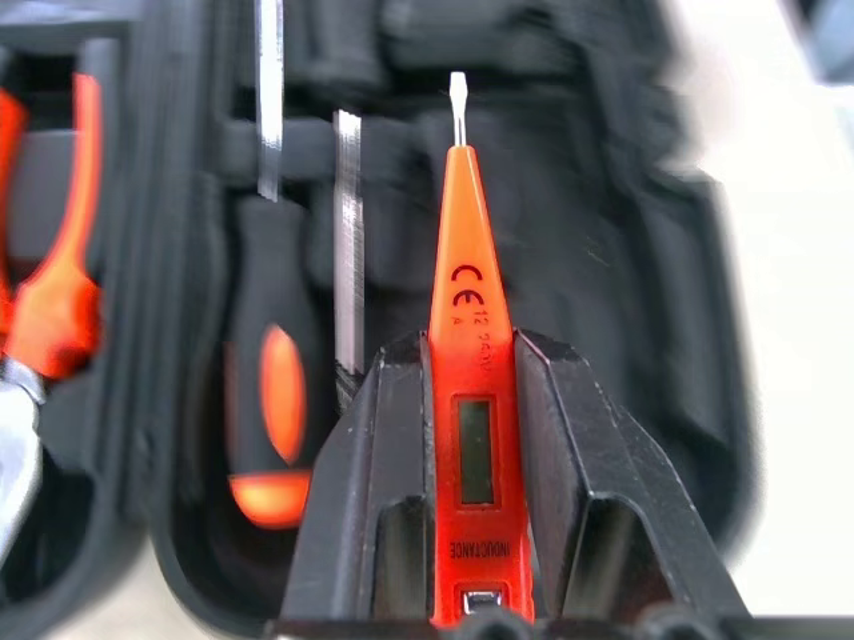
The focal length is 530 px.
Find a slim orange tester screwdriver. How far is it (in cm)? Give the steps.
Location: (466, 322)
Opposite edges: (474, 149), (483, 592)
Size in pixels = √((483 - 474)² + (592 - 149)²) = 443 px
True size ≈ 7.9 cm
Depth = focal length · true size / size in pixels = 530 · 7.9 / 443 = 9.5 cm
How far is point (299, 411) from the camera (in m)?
0.126
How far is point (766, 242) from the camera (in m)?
0.165
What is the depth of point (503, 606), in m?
0.085
